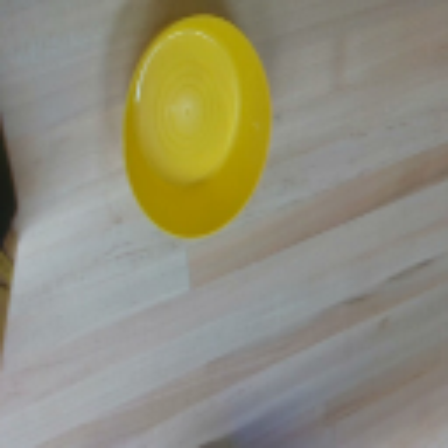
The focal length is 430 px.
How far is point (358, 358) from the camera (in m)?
0.529
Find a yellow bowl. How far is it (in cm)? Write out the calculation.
Position in the image: (197, 124)
Endpoints: (124, 126), (267, 126)
Apparent span = 267 - 124 = 143 px
True span ~ 11.4 cm
Depth = focal length * true span / apparent span = 430 * 11.4 / 143 = 34.3 cm
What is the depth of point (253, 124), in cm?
35.7
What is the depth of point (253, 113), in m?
0.355
